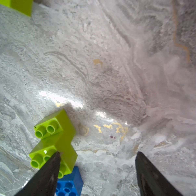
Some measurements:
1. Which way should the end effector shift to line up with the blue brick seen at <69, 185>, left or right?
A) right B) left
B
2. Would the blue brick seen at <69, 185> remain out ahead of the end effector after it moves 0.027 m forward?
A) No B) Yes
A
